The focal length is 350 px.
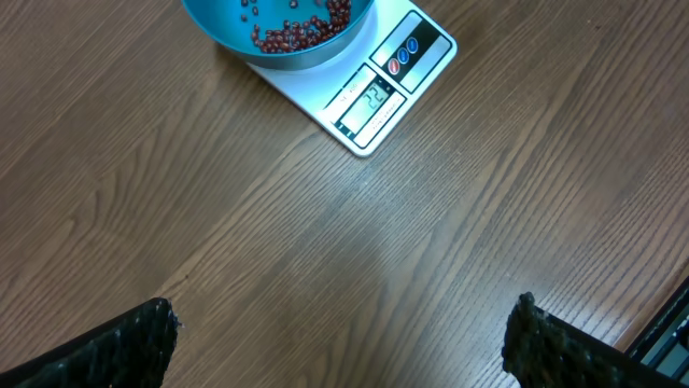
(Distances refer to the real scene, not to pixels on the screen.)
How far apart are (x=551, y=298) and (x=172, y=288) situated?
1.208 feet

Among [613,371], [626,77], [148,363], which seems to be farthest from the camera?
[626,77]

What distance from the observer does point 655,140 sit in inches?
13.50

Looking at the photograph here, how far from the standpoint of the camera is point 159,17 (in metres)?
0.38

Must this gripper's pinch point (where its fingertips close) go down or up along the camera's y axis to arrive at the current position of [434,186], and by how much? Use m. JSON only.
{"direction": "up", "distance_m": 0.042}

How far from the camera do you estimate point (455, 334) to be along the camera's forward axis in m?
0.33

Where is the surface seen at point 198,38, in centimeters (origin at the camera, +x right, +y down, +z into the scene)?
(-16.0, -16.9, 37.6)

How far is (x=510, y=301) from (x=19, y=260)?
0.49 meters

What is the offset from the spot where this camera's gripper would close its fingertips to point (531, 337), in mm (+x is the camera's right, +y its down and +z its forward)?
(46, 1, -11)

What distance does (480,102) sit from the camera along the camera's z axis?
0.35 meters

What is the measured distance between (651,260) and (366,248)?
27.3 centimetres

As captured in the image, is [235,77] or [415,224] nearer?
[415,224]

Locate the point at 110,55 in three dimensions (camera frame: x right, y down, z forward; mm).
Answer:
(-257, -152, 378)

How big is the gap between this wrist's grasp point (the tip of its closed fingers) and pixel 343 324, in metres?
0.26

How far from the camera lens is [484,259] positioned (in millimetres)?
337

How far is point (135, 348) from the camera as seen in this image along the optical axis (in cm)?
7.8

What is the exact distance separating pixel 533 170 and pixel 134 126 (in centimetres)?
41.3

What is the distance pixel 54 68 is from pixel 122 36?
0.08m

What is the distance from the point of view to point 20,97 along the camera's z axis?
0.38m

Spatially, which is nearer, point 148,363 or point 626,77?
point 148,363

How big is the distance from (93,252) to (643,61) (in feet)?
1.95

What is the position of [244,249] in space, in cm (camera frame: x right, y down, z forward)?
(-10.1, 5.4, 34.7)

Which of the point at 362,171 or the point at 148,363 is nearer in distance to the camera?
the point at 148,363

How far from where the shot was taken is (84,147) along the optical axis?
36.7cm

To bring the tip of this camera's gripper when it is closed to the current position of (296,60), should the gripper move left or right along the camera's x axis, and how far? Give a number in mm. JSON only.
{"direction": "left", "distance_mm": 39}

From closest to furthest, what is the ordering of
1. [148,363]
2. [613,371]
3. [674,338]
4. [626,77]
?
[613,371]
[148,363]
[674,338]
[626,77]

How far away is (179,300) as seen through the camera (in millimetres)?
344
